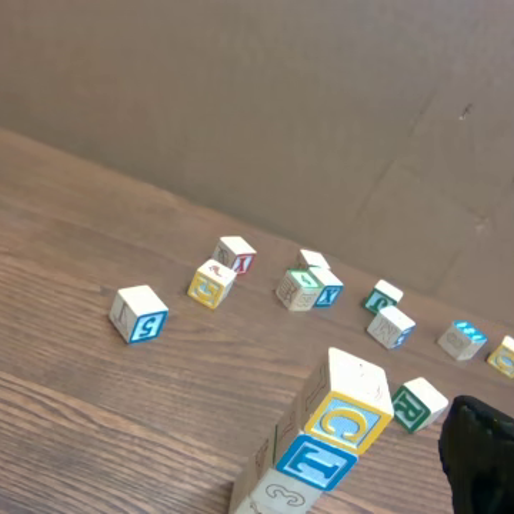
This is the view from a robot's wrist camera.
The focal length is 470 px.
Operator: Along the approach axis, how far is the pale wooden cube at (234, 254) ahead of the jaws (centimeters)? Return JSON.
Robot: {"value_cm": 35.8}
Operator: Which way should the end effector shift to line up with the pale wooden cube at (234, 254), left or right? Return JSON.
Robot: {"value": "right"}
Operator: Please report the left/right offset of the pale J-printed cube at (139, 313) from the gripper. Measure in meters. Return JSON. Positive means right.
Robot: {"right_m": -0.039}
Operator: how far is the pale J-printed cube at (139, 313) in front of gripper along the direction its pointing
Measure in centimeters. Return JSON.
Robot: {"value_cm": 21.5}
